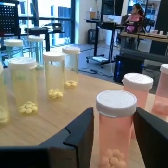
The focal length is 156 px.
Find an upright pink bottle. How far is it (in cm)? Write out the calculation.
Pixel: (116, 130)
Opposite edges: (99, 131), (131, 131)
Span in the image = 131 − 99 = 32 px
True span ≈ 2.2 cm
Depth = focal length × true span / span in the image = 156 × 2.2 / 32 = 10.7 cm
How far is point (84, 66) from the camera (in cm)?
338.1
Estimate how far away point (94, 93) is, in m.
0.24
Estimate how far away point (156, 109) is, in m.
0.21
